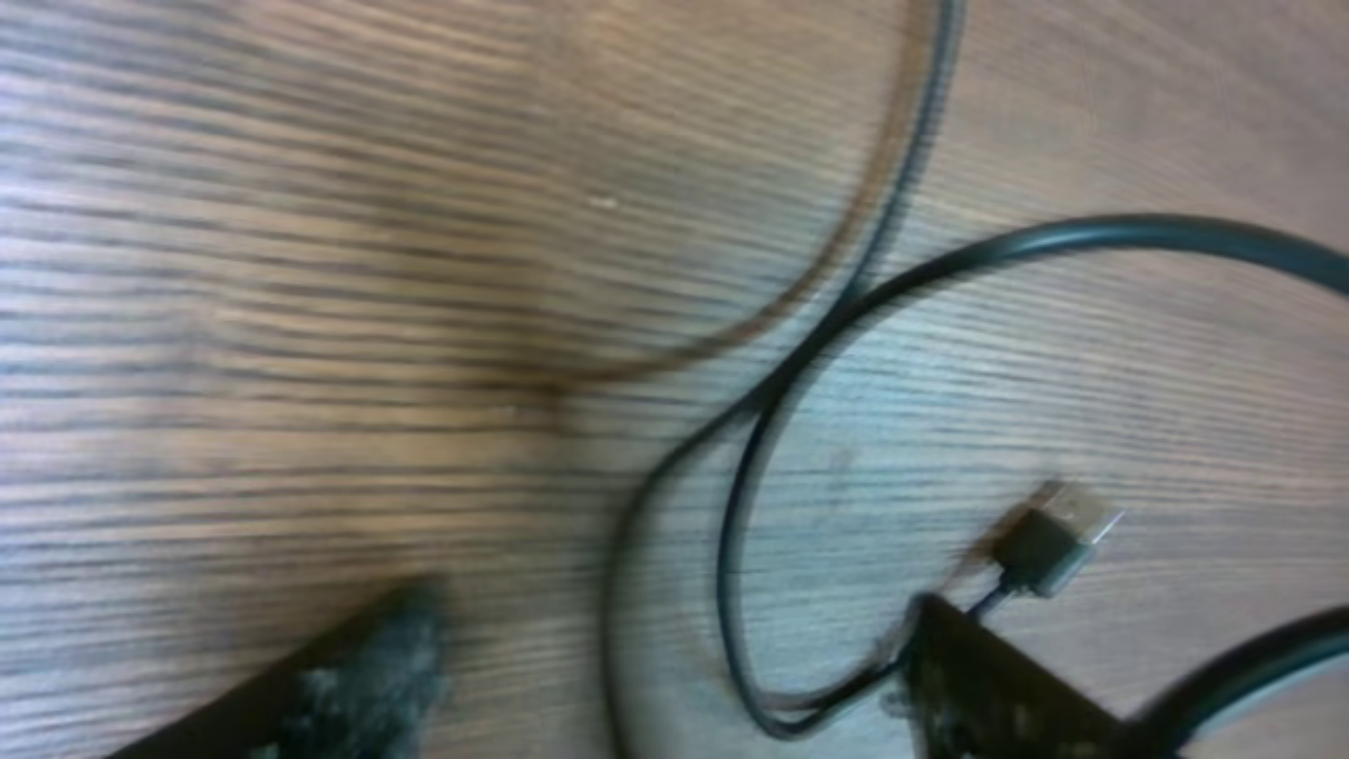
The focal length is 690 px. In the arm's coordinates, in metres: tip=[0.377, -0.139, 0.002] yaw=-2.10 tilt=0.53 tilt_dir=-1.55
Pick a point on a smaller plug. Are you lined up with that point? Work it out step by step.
Smaller plug: pixel (1046, 547)
Going straight down, the gripper lands at: (617, 568)
Error right in the image ≈ 0.104 m
Error up in the image ≈ -0.016 m (measured parallel to the ground, though from here the point appears above the landing spot)
Image right, in the arm's axes = (cos(yaw), sin(yaw)) = (cos(-2.10), sin(-2.10)) = (-0.505, -0.863)
Image up, in the arm's axes = (-sin(yaw), cos(yaw)) = (0.863, -0.505)
Move = error right * image right + error up * image up = 0.104 * (-0.505, -0.863) + (-0.016) * (0.863, -0.505) = (-0.066, -0.082) m
New position = tip + move = (0.377, -0.139) + (-0.066, -0.082) = (0.311, -0.221) m
Length of the move = sqrt((-0.066)^2 + (-0.082)^2) = 0.105 m
Lined up (within 0.02 m)? 0.105 >= 0.02, so no
